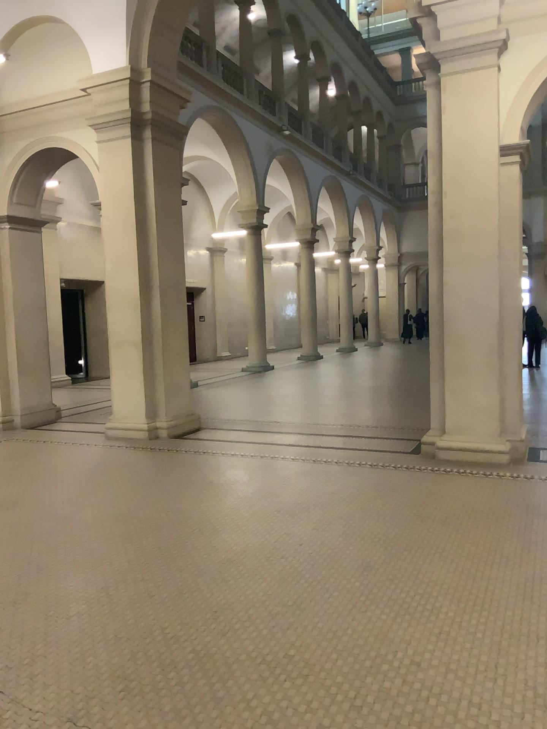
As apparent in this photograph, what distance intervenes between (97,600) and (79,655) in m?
0.53

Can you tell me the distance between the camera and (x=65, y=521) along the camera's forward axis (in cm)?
464

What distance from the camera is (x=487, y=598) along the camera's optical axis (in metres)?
3.24

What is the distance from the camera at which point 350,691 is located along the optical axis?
8.16ft

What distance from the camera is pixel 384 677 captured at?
2.57 m

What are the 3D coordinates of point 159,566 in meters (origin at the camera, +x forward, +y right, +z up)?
(3.79, -0.71, -1.32)

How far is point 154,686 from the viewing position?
101 inches

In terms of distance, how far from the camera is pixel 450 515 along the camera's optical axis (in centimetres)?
450

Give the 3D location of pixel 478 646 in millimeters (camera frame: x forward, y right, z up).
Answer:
(2787, 953, -1339)

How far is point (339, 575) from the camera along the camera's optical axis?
3586mm

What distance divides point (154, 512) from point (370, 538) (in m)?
1.74

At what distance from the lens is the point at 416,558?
12.4 ft

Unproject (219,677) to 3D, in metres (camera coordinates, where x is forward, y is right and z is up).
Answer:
(2.62, -0.23, -1.39)

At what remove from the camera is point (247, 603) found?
327cm
